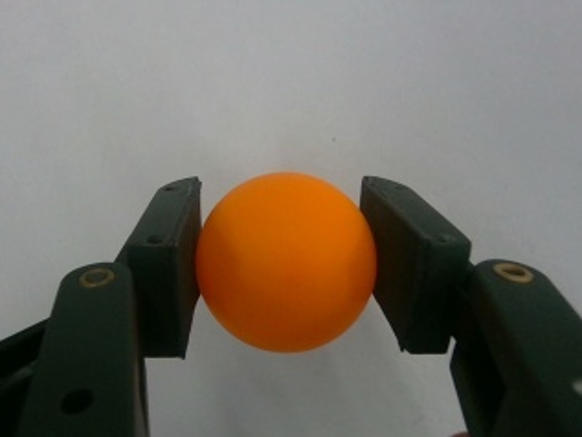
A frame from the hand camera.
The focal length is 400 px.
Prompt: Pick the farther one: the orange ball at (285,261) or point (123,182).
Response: point (123,182)

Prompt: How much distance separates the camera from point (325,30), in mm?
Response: 154 mm

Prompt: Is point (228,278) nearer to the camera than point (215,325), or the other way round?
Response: point (228,278)

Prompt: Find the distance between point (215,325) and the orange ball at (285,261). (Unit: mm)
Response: 72 mm

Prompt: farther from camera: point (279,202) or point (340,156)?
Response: point (340,156)

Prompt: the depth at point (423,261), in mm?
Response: 79 mm

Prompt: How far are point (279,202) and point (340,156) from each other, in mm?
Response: 64 mm

